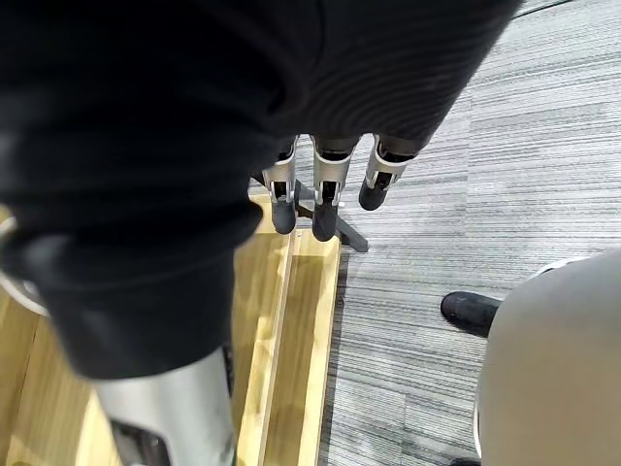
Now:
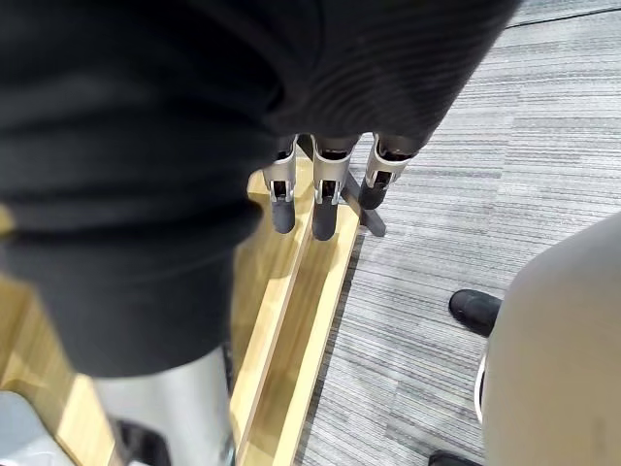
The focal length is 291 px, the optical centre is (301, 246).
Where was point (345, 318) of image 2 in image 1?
[344, 338]
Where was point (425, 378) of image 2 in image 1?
[431, 386]
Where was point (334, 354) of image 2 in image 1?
[338, 376]
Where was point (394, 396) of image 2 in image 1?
[404, 410]
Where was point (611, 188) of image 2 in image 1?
[574, 175]
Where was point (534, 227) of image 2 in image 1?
[507, 222]
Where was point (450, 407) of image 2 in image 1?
[460, 412]
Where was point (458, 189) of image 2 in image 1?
[430, 196]
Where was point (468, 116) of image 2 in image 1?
hidden
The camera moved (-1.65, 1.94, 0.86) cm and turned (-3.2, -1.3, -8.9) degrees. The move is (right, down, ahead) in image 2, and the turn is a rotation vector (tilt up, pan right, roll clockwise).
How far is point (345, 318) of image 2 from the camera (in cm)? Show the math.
In image 1: (344, 338)
Lens distortion: small
With the camera's turn undone = (344, 338) rotated by (3.2, 1.3, 8.9) degrees = (337, 327)
Parallax in y = 327 - 318 = 9 px, too small to triangulate
Estimated depth: about 58.6 cm
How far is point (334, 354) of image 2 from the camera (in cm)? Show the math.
In image 1: (338, 376)
Lens distortion: small
With the camera's turn undone = (338, 376) rotated by (3.2, 1.3, 8.9) degrees = (325, 362)
Parallax in x = 325 - 334 = -9 px, too small to triangulate
Estimated depth: about 58.0 cm
